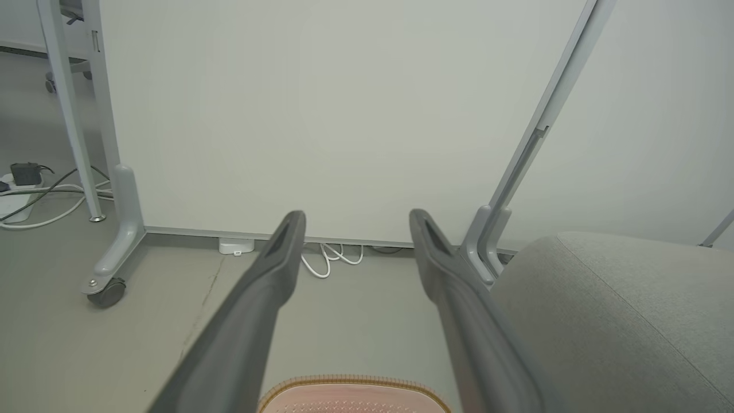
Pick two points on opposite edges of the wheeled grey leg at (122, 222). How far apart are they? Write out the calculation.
Actual size ≈ 24.9 cm
Endpoints: (104, 291), (134, 180)
Size in pixels = √((134 - 104)² + (291 - 180)²) = 115 px
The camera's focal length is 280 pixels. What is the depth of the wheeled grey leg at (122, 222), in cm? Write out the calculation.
Depth = focal length × actual size / size in pixels = 280 × 24.9 / 115 = 60.6 cm
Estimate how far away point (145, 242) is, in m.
0.74
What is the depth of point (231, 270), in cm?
73.0
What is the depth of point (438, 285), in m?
0.07
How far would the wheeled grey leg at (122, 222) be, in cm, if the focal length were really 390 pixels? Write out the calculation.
Depth = focal length × actual size / size in pixels = 390 × 24.9 / 115 = 84.4 cm
